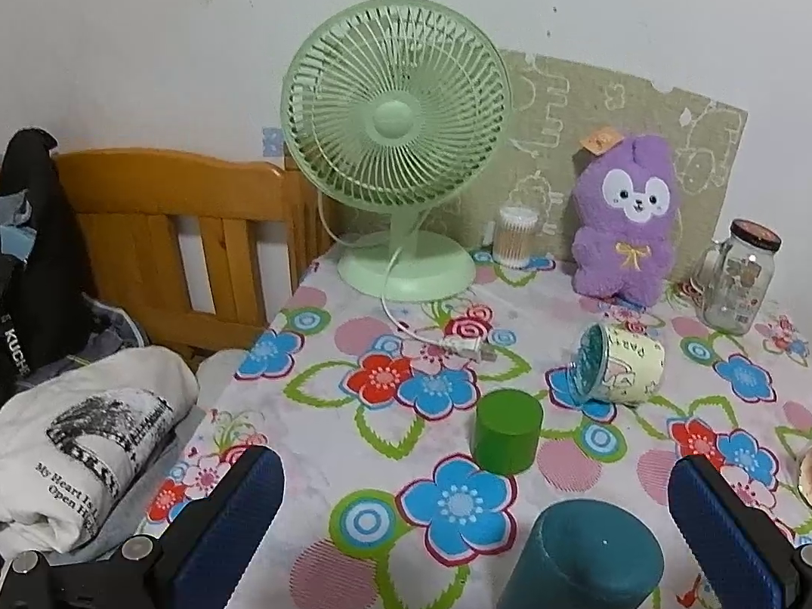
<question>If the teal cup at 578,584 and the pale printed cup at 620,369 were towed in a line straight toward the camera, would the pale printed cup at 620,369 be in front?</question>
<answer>no</answer>
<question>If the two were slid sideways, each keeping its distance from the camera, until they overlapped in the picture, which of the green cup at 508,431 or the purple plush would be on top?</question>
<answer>the green cup</answer>
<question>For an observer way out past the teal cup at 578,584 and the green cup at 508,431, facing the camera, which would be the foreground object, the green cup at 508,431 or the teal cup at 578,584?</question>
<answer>the green cup</answer>
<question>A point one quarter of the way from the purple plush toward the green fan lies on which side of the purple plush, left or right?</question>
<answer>left</answer>
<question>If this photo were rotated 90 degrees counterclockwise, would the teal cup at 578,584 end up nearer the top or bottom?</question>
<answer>top</answer>
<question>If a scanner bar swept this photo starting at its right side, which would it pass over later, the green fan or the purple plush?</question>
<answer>the green fan</answer>
